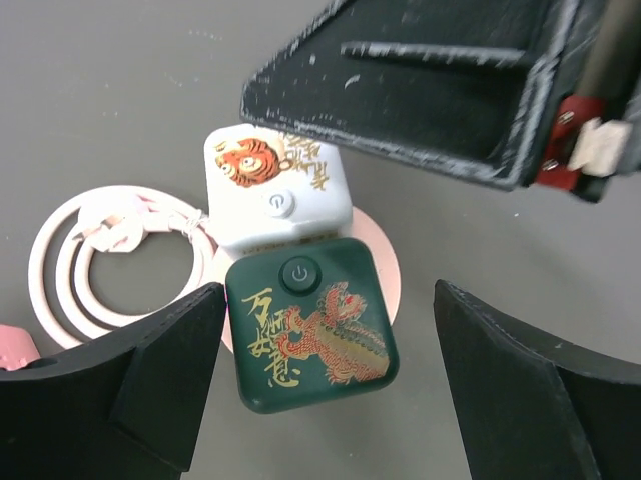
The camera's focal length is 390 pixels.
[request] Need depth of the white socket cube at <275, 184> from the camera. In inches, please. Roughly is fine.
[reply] around 6 inches
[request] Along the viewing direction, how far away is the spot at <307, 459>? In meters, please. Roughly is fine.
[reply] around 0.20 meters
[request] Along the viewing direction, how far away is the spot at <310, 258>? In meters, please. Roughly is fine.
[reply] around 0.15 meters
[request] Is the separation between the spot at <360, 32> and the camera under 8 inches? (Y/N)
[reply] Y
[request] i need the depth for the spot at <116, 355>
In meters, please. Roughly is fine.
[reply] around 0.08 meters
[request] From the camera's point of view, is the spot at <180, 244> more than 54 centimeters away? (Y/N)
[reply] N
